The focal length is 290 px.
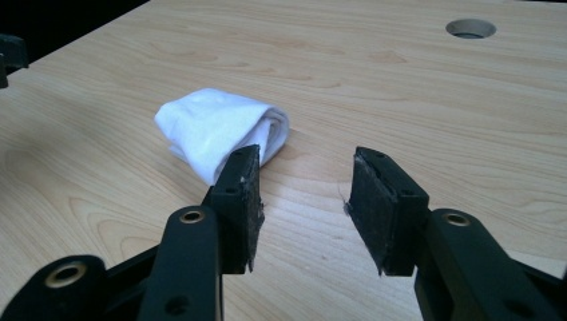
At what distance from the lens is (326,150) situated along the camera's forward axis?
0.765 feet

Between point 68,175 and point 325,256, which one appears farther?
point 68,175

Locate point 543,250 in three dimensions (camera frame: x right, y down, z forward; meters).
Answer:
(0.144, 0.050, 0.160)

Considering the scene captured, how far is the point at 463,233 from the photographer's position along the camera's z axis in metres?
0.061

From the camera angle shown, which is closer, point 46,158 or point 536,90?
point 536,90

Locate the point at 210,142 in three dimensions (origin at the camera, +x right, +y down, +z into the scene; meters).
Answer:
(-0.048, -0.012, 0.194)

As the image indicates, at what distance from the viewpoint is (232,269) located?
3.01 inches

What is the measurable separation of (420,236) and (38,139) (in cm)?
37.6

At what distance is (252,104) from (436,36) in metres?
0.246

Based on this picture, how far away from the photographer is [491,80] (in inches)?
10.27

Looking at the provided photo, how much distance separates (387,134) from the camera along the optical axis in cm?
23.6

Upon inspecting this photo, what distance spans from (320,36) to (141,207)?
0.933 feet

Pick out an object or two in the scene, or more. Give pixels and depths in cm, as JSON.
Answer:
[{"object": "cloth", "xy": [218, 131], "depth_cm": 19.8}]

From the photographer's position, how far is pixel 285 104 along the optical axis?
281 mm

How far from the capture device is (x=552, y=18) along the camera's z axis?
1.036 ft

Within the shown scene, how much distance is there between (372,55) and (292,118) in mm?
128

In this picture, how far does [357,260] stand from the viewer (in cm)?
17.1

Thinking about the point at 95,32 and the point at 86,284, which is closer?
the point at 86,284
